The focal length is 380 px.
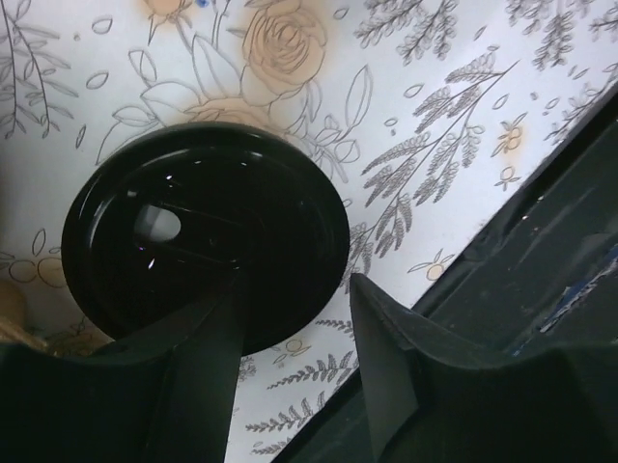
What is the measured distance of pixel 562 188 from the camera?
0.170 metres

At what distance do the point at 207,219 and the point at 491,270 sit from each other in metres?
0.137

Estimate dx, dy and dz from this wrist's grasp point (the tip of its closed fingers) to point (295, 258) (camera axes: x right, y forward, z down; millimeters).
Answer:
(-1, -6, -9)

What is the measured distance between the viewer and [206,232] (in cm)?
13.6

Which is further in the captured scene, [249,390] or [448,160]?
[249,390]

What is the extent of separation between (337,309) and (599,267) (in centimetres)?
14.1

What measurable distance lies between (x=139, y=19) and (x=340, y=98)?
0.067 meters

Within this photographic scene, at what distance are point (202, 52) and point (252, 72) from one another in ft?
0.054

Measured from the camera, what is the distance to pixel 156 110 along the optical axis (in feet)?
0.399

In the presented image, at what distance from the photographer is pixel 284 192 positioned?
0.433ft

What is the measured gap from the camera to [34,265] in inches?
5.34

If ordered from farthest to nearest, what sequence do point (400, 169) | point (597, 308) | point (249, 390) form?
1. point (597, 308)
2. point (249, 390)
3. point (400, 169)

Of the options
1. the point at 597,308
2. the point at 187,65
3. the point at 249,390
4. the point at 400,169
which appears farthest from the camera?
the point at 597,308

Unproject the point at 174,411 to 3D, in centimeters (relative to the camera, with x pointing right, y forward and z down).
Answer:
(-2.2, 6.6, 3.1)

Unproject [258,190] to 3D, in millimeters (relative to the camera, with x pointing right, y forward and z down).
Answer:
(-15, 131, -15)

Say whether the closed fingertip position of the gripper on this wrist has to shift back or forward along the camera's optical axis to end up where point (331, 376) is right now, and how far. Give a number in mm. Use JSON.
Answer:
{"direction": "forward", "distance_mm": 40}

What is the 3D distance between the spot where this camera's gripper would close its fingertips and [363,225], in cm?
3.5

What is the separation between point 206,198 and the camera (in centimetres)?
13.0

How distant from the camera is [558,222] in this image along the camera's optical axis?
178 mm

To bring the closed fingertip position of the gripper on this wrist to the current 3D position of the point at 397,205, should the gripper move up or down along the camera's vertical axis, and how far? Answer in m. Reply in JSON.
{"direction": "up", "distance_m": 0.030}

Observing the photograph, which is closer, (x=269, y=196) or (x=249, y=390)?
(x=269, y=196)

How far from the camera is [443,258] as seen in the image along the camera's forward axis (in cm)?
17.2

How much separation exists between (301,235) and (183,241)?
4.3 cm

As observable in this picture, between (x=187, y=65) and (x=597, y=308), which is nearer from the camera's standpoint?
(x=187, y=65)

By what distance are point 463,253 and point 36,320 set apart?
0.595 ft

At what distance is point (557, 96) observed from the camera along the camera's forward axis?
0.148 meters

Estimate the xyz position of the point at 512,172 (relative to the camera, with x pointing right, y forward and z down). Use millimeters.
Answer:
(89, 159, -27)
